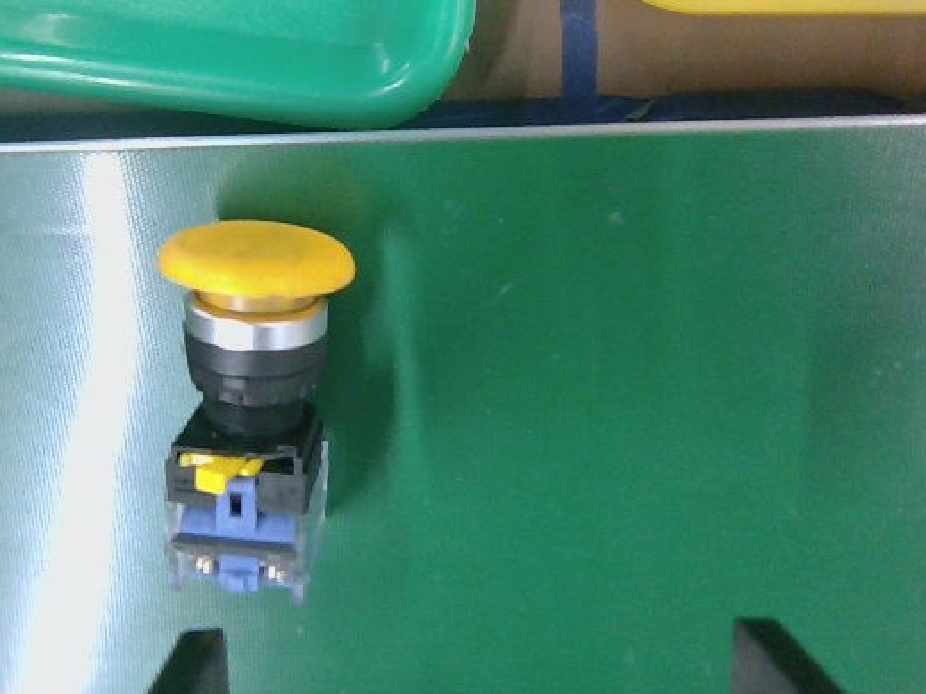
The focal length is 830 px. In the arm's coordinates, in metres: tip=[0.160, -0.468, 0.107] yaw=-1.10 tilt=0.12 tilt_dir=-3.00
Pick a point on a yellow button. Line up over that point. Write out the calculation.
Yellow button: at (252, 405)
Where the gripper would land: (468, 539)
Error right in the picture ~ -0.044 m
Error up in the picture ~ 0.043 m
Picture right, in the arm's axes = (cos(yaw), sin(yaw)) = (cos(-1.10), sin(-1.10)) = (0.454, -0.891)
Picture up, in the arm's axes = (-sin(yaw), cos(yaw)) = (0.891, 0.454)
Move = error right * picture right + error up * picture up = -0.044 * (0.454, -0.891) + 0.043 * (0.891, 0.454) = (0.018, 0.059) m
Goal = tip + move = (0.160, -0.468) + (0.018, 0.059) = (0.178, -0.409) m
Distance to move = sqrt(0.018**2 + 0.059**2) = 0.062 m
Lined up to begin with (within 0.02 m)? 0.062 >= 0.02, so no
